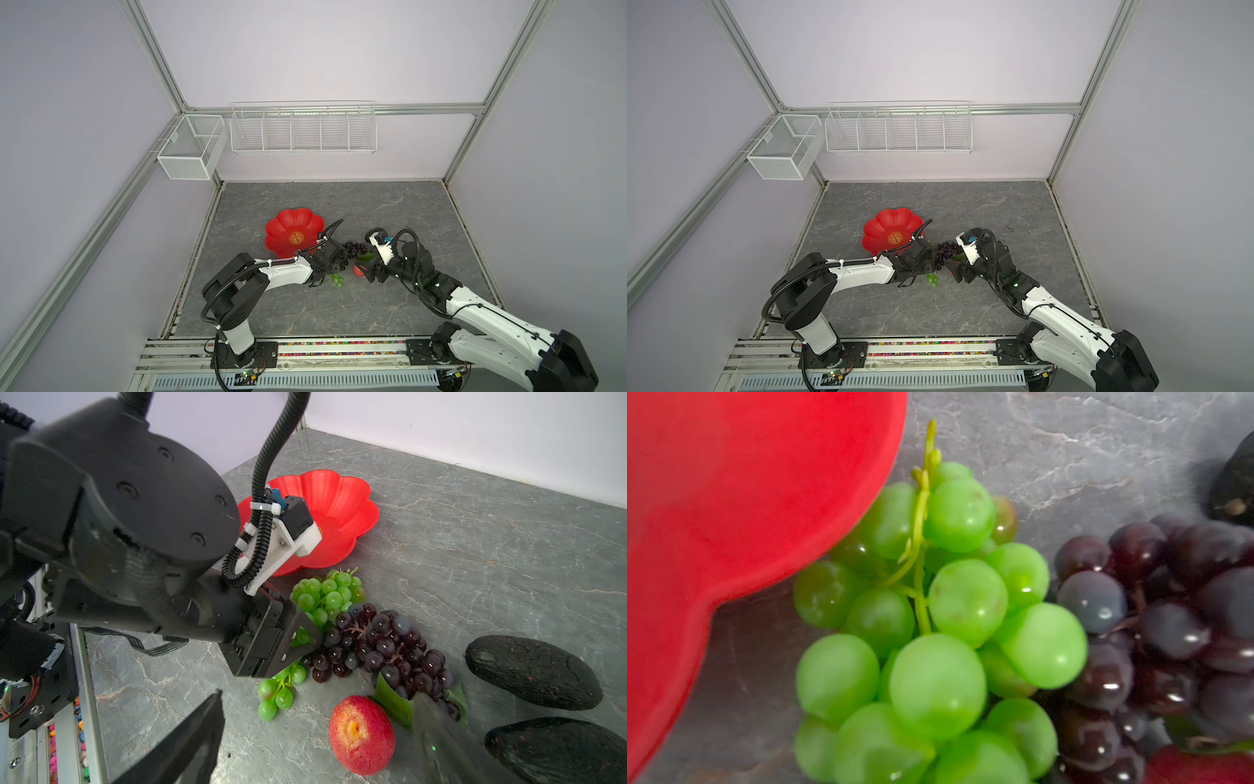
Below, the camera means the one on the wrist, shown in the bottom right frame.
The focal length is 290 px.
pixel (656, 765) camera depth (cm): 8.8
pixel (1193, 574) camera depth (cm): 8.9
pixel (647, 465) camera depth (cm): 9.7
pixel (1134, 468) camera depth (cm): 15.6
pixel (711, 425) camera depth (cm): 10.3
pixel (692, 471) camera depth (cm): 9.9
